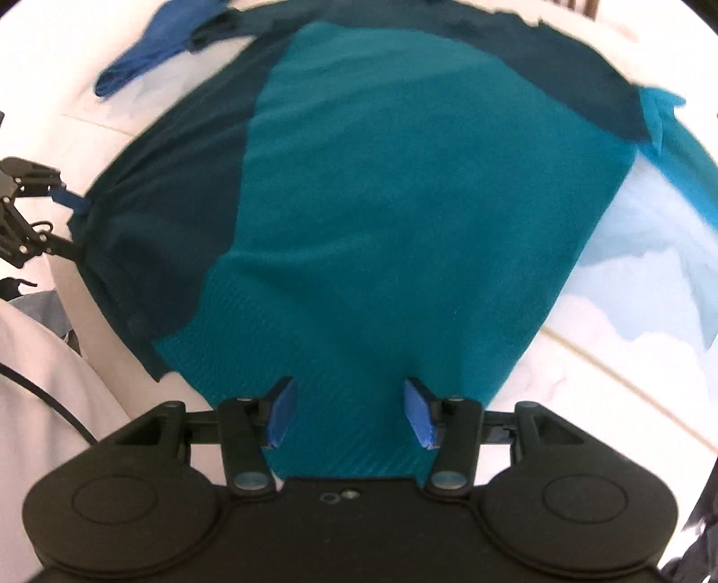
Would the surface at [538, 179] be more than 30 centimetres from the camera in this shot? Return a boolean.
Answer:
False
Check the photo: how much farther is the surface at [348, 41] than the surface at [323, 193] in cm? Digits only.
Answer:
7
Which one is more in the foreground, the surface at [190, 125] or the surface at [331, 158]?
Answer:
surface at [331, 158]
